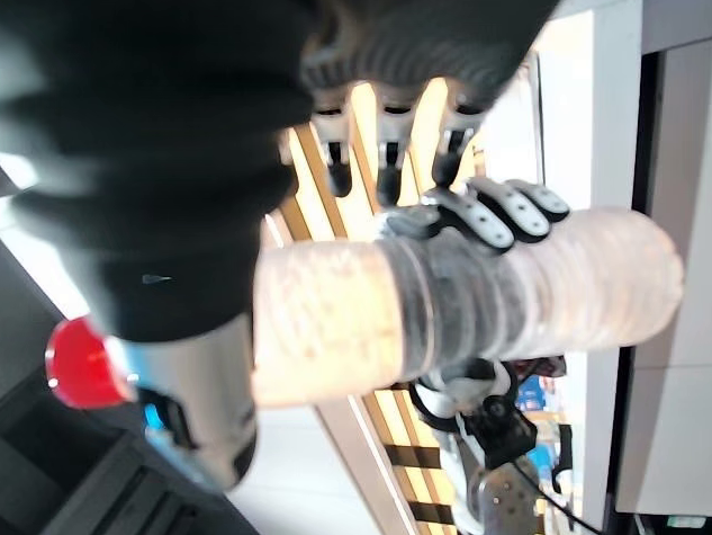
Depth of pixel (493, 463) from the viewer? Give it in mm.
~249 millimeters
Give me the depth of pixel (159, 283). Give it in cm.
~6.3 centimeters
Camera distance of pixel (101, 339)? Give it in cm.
~16.8 centimeters
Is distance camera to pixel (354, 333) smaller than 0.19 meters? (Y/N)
Y
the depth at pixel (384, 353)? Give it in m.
~0.144 meters
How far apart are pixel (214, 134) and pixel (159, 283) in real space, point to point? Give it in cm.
~2.9 centimeters
